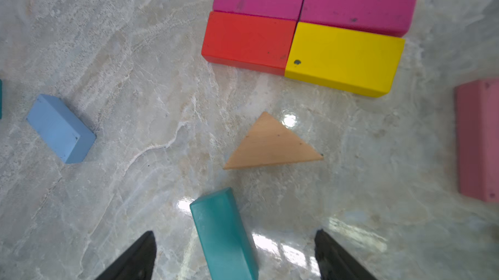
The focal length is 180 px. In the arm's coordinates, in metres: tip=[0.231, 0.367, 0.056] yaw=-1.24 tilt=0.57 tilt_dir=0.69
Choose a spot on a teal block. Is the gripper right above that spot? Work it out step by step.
Teal block: pixel (224, 242)
Spot straight below the gripper: (252, 212)
Gap right in the picture ≈ -0.016 m
Gap up in the picture ≈ -0.016 m
Picture right, in the arm's axes = (cos(yaw), sin(yaw)) = (cos(-1.24), sin(-1.24)) = (0.325, -0.946)
Picture up, in the arm's axes = (-sin(yaw), cos(yaw)) = (0.946, 0.325)
Move = gap right * picture right + gap up * picture up = -0.016 * (0.325, -0.946) + (-0.016) * (0.946, 0.325) = (-0.020, 0.010) m
New position = tip + move = (0.231, 0.367) + (-0.020, 0.010) = (0.211, 0.377) m
Distance to move = sqrt((-0.020)^2 + 0.010^2) = 0.022 m
Lined up (within 0.02 m)? 0.022 >= 0.02, so no
